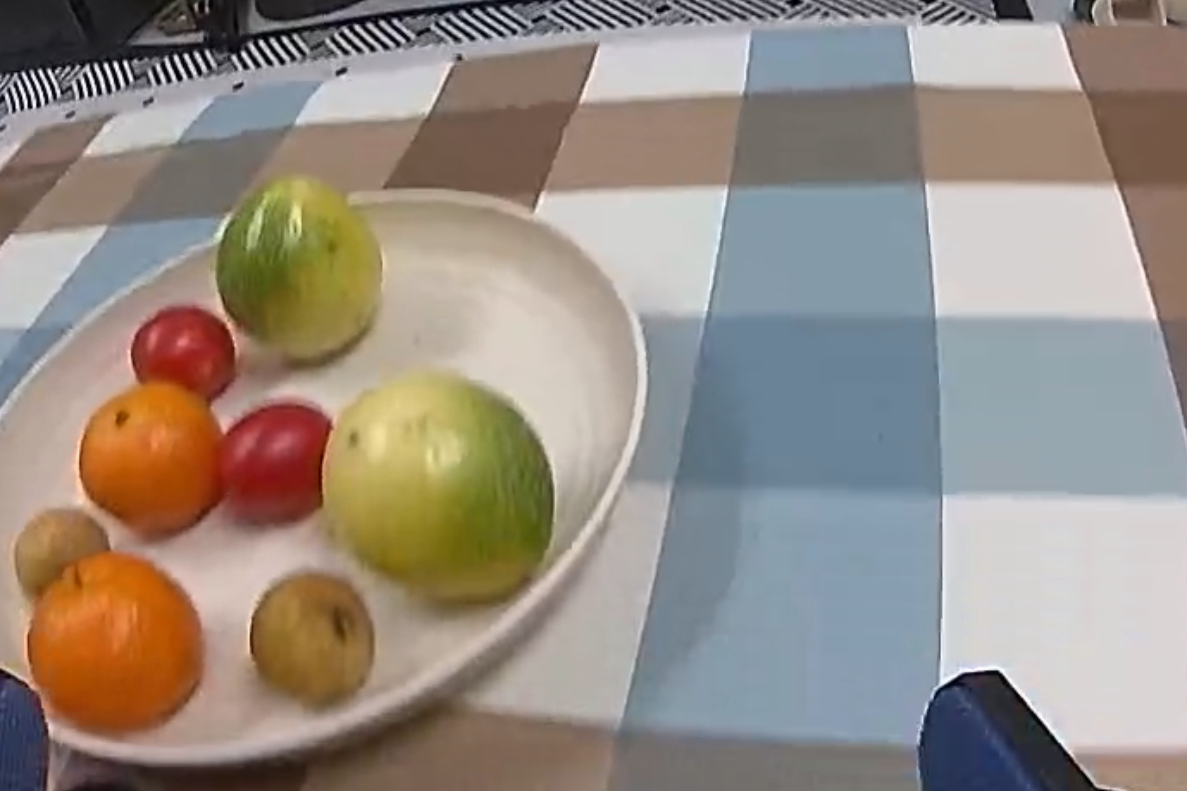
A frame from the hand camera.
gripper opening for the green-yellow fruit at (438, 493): 5.1 centimeters
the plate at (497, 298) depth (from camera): 31.2 centimeters
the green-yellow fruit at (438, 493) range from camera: 21.2 centimeters
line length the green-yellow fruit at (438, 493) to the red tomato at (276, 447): 6.3 centimeters
